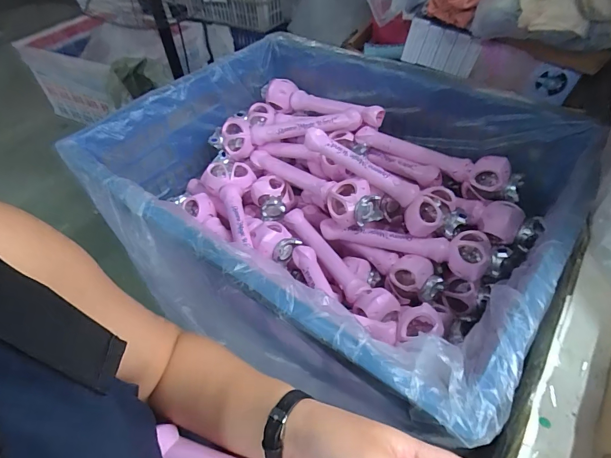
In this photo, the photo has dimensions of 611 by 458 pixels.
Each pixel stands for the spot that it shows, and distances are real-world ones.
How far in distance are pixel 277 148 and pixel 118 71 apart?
2.464ft

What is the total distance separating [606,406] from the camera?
0.37m

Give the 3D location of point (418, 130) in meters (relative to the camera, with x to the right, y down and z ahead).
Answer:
(0.260, -0.228, 0.868)

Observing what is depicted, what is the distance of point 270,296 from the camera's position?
0.45 metres

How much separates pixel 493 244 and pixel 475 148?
0.691 feet

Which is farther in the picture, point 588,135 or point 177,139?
point 177,139

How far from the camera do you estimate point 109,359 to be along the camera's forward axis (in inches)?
8.60

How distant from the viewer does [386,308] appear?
67.5 centimetres

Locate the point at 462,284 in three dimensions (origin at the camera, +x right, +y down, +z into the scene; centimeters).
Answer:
(31.3, 11.0, 75.6)

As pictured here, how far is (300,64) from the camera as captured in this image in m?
0.94

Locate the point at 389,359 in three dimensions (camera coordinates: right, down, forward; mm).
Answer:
(87, 135, 391)

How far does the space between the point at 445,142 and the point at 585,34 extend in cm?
28.9

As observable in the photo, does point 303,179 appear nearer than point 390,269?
No

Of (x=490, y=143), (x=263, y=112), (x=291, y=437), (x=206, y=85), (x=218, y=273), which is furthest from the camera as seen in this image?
(x=263, y=112)

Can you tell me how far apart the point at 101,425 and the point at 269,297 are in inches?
10.26

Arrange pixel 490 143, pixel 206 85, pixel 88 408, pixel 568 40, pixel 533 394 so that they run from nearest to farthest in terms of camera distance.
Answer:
pixel 88 408, pixel 533 394, pixel 568 40, pixel 490 143, pixel 206 85

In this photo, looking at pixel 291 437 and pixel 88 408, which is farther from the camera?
pixel 291 437

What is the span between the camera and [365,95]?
88.4 centimetres

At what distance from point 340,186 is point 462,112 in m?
0.29

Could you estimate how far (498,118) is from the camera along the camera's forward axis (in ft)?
2.41

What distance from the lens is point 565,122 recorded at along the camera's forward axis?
26.32 inches

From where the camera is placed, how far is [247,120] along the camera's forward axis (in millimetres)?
927

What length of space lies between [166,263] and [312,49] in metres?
0.62
